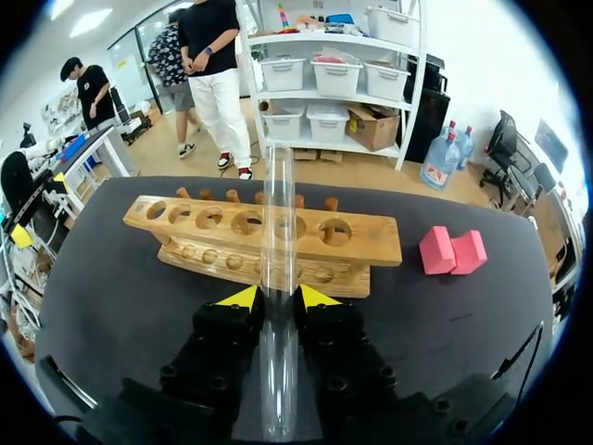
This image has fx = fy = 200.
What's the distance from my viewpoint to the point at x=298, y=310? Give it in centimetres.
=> 9.3 centimetres
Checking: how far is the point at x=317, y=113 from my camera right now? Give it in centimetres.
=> 126.5 centimetres
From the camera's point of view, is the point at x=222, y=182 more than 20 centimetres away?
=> Yes
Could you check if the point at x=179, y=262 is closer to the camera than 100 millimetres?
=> No
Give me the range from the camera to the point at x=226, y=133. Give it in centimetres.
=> 124.7 centimetres
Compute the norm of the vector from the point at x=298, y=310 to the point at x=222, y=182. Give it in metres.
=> 0.245 metres
